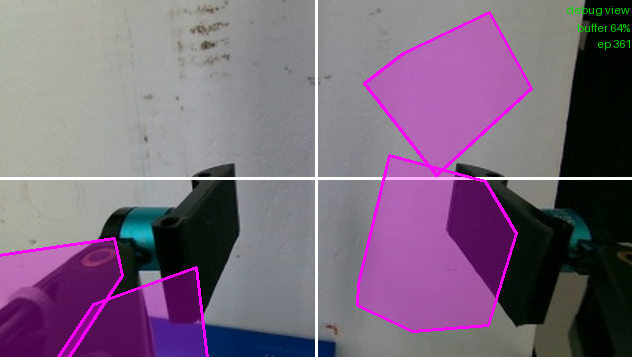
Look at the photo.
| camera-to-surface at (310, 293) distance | 10 inches. |
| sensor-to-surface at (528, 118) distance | 8 inches. |
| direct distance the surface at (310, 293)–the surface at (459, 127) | 6 inches. |
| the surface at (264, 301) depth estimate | 10 inches. |
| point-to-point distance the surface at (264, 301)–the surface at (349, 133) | 6 inches. |
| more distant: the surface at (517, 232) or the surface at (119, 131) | The surface at (119, 131). |
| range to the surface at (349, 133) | 9 inches. |
